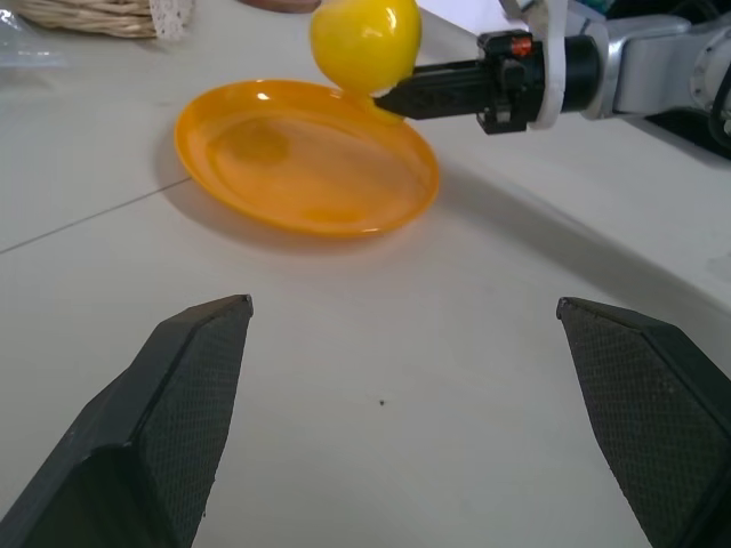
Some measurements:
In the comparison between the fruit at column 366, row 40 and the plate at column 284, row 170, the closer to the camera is the fruit.
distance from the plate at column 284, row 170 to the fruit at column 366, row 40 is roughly 118 millimeters
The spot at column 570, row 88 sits 275 millimeters from the camera.
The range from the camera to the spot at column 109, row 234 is 254 millimeters.
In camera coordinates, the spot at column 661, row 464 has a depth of 67 millimeters.
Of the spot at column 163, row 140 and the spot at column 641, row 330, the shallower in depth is the spot at column 641, row 330.
